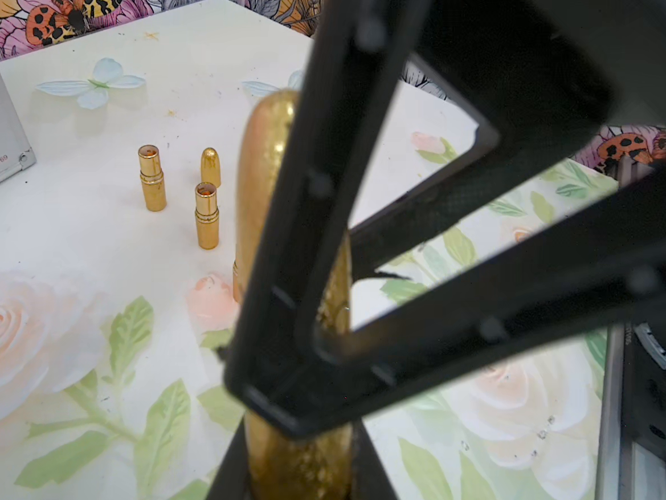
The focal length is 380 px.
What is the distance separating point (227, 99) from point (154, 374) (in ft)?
1.11

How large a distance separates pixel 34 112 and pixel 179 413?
0.36 metres

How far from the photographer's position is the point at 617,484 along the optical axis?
0.29m

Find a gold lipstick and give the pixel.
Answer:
[270,159]

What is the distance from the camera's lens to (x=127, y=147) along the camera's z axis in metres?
0.39

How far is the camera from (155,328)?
0.28 m

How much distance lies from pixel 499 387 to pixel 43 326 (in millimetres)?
341

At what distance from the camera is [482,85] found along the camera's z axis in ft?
0.28

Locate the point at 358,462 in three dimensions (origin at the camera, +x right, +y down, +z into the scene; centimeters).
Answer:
(0.4, 3.5, 7.3)

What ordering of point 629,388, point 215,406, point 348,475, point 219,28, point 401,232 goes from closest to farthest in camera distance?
point 348,475, point 401,232, point 215,406, point 629,388, point 219,28

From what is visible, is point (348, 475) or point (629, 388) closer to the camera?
point (348, 475)

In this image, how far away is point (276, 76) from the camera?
0.54 meters

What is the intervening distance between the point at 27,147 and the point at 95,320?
7.41 inches

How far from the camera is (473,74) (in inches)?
3.28

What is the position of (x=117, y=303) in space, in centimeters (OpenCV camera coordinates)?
(-16.6, 3.8, 28.8)

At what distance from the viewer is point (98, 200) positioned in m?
0.34

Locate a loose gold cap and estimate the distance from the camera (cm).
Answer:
[210, 166], 35.9 cm

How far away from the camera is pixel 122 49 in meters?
0.50

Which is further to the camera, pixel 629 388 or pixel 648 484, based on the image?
pixel 629 388
